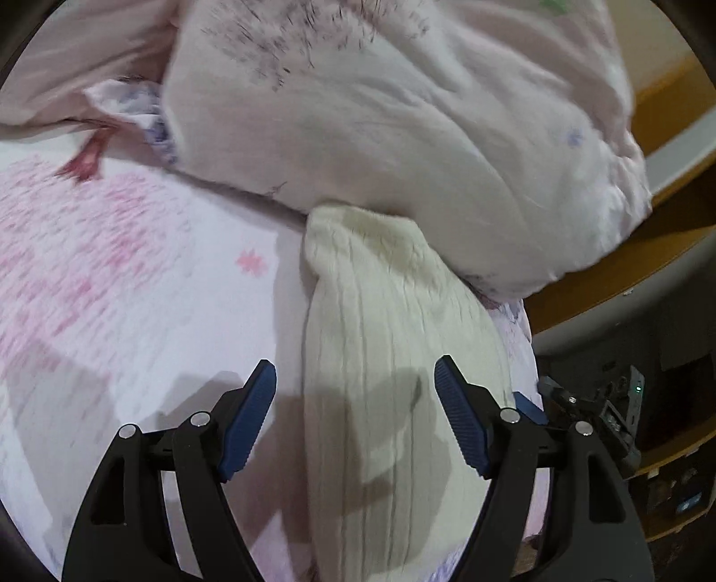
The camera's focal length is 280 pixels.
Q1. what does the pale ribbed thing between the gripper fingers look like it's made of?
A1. it looks like soft fabric.

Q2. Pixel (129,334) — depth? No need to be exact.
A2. 95mm

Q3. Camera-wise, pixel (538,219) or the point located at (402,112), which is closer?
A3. the point located at (402,112)

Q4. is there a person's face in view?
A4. no, there isn't one.

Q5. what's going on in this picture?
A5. a robot gripper with two dark fingers is hovering over a folded, pale ribbed cloth lying on a white and pink floral sheet, next to a large pillow.

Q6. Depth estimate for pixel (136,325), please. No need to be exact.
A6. 99mm

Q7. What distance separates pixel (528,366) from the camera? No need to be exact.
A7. 434mm

